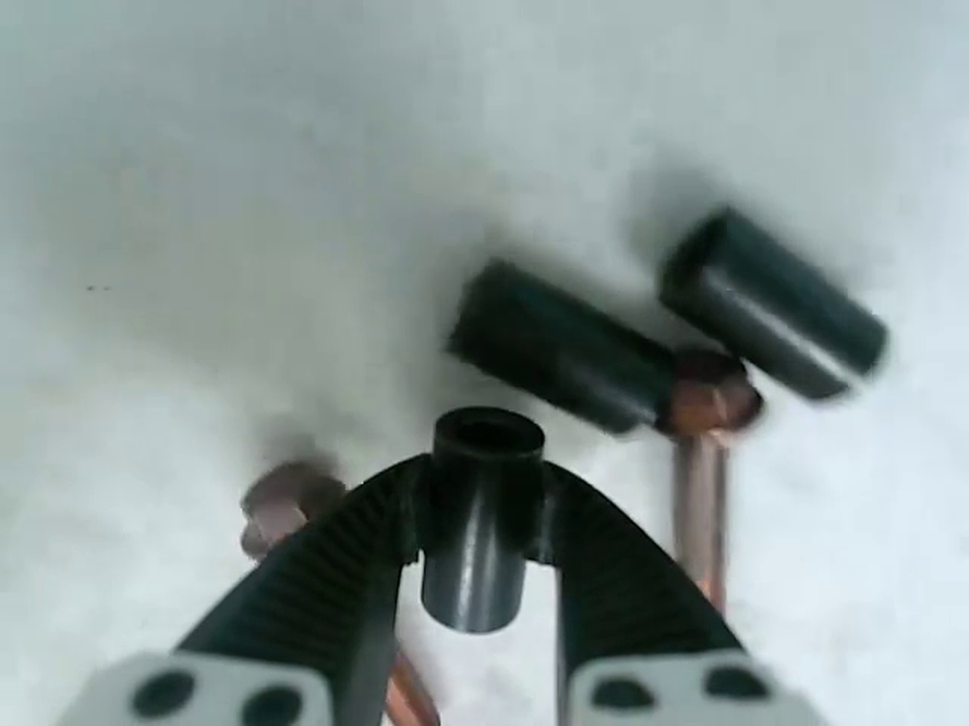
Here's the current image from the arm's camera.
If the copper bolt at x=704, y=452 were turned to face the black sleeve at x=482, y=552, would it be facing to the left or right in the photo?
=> left
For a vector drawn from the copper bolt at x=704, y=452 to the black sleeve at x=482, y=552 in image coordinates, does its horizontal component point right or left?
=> left
